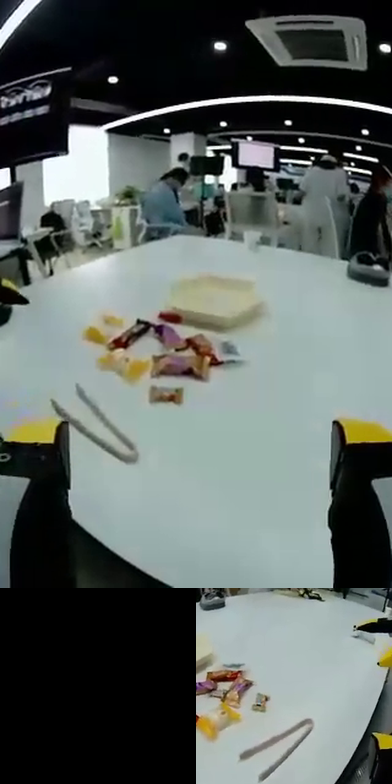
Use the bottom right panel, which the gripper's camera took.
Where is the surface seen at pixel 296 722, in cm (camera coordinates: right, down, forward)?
(0.5, 6.9, 31.1)

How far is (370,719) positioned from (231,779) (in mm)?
297

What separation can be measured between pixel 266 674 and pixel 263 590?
1391 mm

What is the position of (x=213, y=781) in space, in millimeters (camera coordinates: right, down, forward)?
(-109, 143, 195)

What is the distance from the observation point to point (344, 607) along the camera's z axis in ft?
4.119

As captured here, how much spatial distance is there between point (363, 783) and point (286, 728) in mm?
170

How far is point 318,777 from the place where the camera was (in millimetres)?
232

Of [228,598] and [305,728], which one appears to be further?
[228,598]

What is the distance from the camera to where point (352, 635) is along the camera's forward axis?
0.728m

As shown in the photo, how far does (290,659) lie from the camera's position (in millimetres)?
480

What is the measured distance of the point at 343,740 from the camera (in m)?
0.291

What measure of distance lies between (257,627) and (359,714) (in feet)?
1.663

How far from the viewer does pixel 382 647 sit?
2.207ft

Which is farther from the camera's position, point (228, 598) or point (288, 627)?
point (228, 598)

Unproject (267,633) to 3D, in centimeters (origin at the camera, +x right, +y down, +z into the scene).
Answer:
(-10.0, -19.6, 60.7)

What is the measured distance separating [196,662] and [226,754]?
248mm

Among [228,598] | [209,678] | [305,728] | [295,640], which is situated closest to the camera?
[305,728]

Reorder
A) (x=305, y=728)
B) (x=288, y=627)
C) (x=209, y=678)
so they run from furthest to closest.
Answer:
1. (x=288, y=627)
2. (x=209, y=678)
3. (x=305, y=728)

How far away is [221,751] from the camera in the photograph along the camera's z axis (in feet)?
0.775

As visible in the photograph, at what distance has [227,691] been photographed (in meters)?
0.320

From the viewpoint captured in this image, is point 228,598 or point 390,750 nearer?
point 390,750

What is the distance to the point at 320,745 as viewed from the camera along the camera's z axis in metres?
0.279

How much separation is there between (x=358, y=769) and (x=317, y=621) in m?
0.735
